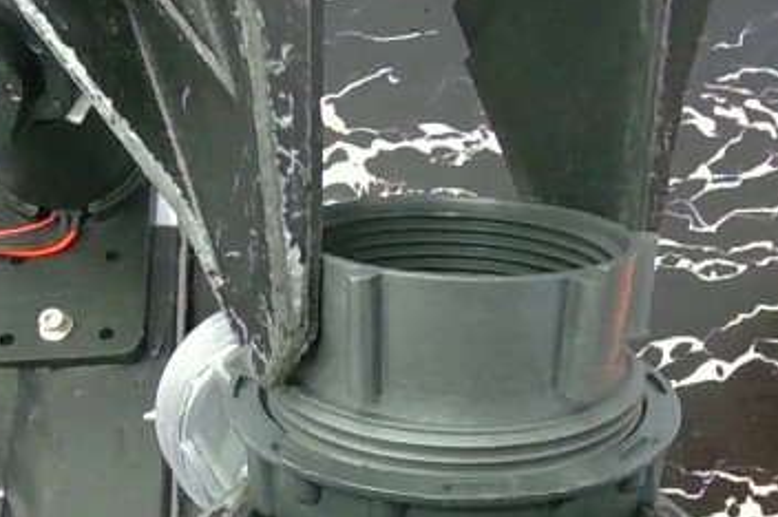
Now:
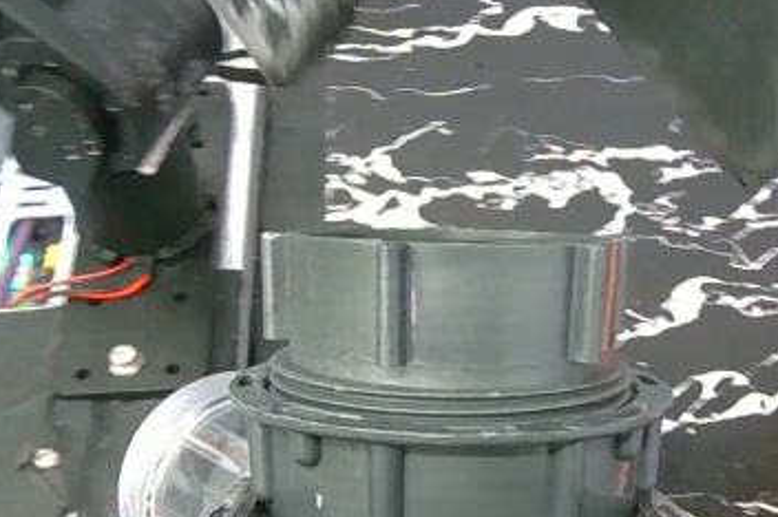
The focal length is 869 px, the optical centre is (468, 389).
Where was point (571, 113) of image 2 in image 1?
hidden
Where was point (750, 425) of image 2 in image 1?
[707, 392]
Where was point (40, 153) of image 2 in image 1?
out of view
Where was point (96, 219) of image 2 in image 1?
[16, 170]
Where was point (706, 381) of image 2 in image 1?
[664, 347]
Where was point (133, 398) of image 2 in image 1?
[63, 365]
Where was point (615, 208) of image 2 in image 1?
hidden
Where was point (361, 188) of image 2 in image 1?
hidden
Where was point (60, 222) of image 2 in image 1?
out of view
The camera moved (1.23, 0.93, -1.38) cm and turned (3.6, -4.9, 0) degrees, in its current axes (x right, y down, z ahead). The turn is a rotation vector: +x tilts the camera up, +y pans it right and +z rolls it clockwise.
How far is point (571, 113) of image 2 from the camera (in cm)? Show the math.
Match in image 1: hidden, so can't triangulate
Estimated depth ≈ 48.9 cm
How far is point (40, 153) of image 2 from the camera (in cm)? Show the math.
Match in image 1: out of view, so can't triangulate
Estimated depth ≈ 34.1 cm
